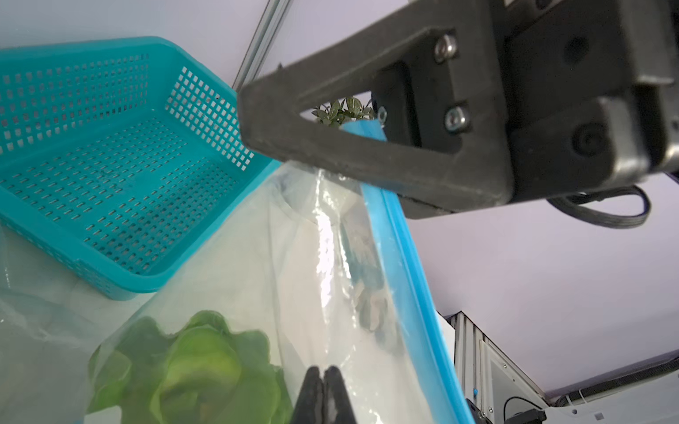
How much distance separates the camera from the surface at x=663, y=356? Roughly is fine. Spell it out.

Six hundred fourteen millimetres

Camera-to-surface at x=151, y=204 range? Roughly is fine. Spell it out.

Three hundred ninety-one millimetres

Work out how much farther the surface at x=579, y=283 lies from the camera than the surface at x=392, y=224 does. Roughly is fine. Spell it out.

Five hundred twelve millimetres

Of the surface at x=40, y=76 and the surface at x=62, y=313, which lies nearer to the camera?

The surface at x=62, y=313

Compute the depth of the surface at x=79, y=234 in camera coordinates. Roughly is fine. Spell it out.

Three hundred sixteen millimetres

